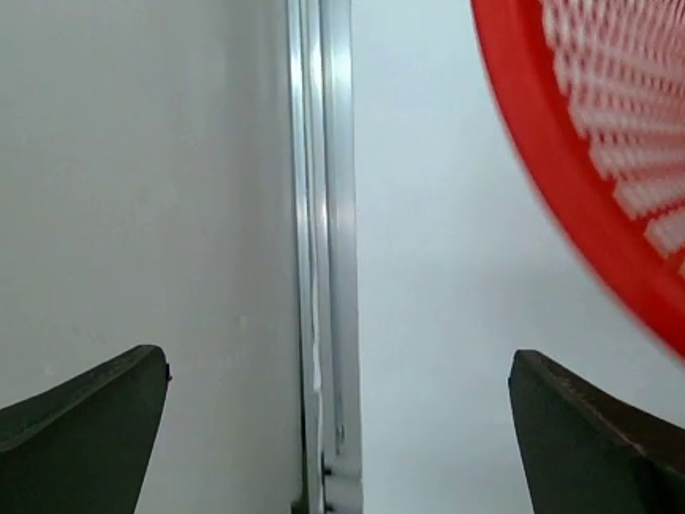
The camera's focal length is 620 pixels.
<question>Work out whether the spot at [489, 247] or the spot at [652, 5] is the more distant one.</question>
<answer>the spot at [489, 247]</answer>
<question>Which of these two is further from the camera: the spot at [174, 220], the spot at [10, 364]?</question>
<answer>the spot at [174, 220]</answer>
<question>The spot at [652, 5] and the spot at [220, 149]: distance?</question>
<answer>around 0.292 metres</answer>
<question>How far is the spot at [375, 105] from me, looking through this camera?</question>
<answer>around 0.409 metres</answer>
<question>Where along the depth axis is the spot at [220, 149], counting from the camera?</question>
<answer>around 0.444 metres</answer>
